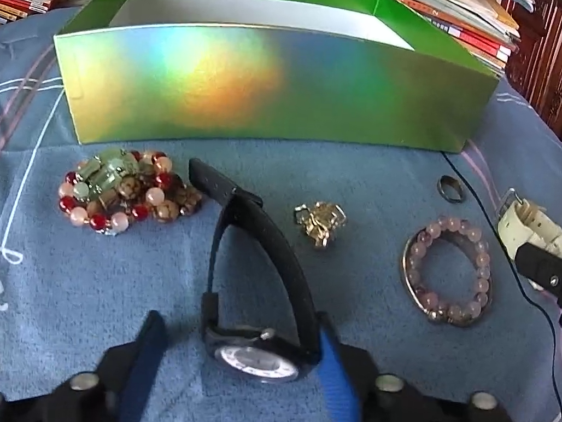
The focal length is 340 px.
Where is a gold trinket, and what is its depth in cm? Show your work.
Location: (320, 219)
Endpoints: (303, 233), (337, 204)
Apparent size = sqrt((337 - 303)^2 + (233 - 204)^2) = 45 px
Real size: about 2.1 cm
Distance = focal length * real size / apparent size = 340 * 2.1 / 45 = 15.9 cm
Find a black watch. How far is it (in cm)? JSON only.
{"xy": [257, 300], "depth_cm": 13.6}
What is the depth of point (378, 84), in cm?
16.4
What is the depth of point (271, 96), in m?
0.17
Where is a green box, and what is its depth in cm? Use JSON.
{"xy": [268, 87], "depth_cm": 16.4}
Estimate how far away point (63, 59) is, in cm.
13.4
